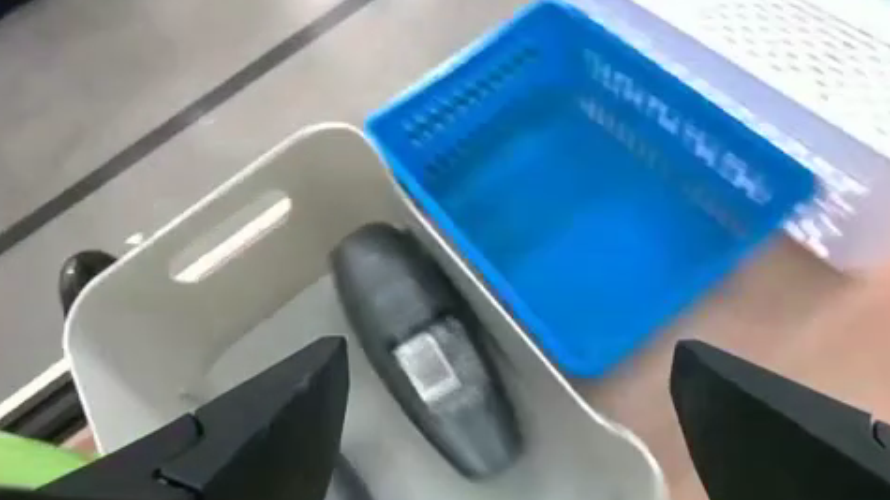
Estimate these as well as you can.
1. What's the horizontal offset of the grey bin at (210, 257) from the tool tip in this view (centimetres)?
12.0 cm to the left, more or less.
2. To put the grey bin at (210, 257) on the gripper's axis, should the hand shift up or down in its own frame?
The gripper should go down.
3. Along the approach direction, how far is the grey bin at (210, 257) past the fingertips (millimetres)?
Close to 158 mm.
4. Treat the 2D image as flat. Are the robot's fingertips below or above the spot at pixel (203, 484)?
The robot's fingertips appear above the spot at pixel (203, 484) in the 2D image.
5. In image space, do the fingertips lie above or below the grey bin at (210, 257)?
The fingertips appear below the grey bin at (210, 257) in the photo.
